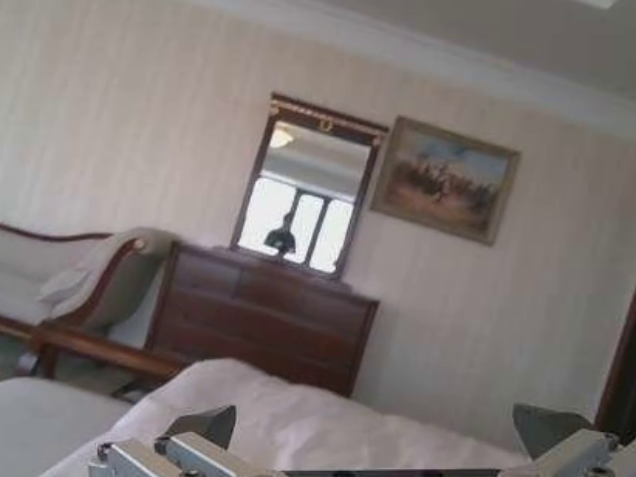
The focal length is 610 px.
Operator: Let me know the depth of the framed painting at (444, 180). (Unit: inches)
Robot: Roughly 147.3 in.
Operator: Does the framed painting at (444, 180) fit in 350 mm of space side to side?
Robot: No
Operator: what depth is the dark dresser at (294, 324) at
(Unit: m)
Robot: Somewhere near 3.268 m.
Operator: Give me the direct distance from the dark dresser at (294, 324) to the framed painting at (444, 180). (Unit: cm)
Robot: ~131.0 cm
